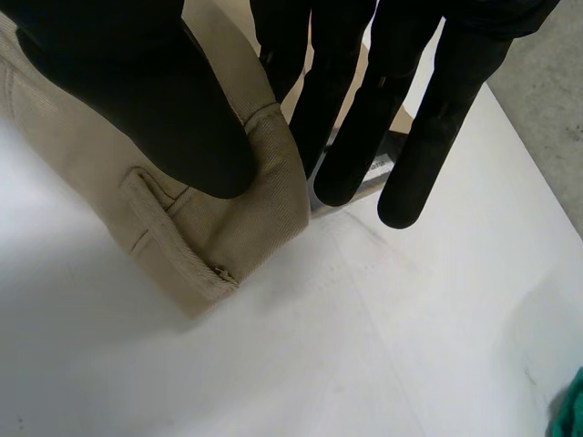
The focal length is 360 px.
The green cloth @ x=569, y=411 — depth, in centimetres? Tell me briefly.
31 cm from the camera.
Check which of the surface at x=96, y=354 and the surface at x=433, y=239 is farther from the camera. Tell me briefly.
The surface at x=433, y=239 is more distant.
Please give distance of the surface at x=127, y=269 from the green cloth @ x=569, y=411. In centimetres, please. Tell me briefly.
Estimated: 38 cm.
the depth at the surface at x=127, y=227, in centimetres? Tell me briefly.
15 cm, roughly.
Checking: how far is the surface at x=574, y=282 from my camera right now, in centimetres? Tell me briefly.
It's about 45 cm away.
